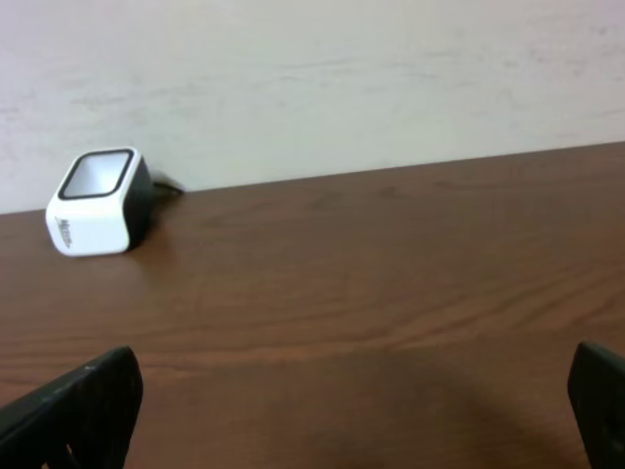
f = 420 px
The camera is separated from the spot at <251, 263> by 438 mm.
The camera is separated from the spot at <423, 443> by 244 mm.
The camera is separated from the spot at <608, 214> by 419 mm.
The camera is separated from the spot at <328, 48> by 516 mm.
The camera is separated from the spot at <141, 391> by 101 mm.
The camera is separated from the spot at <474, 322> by 320 mm.
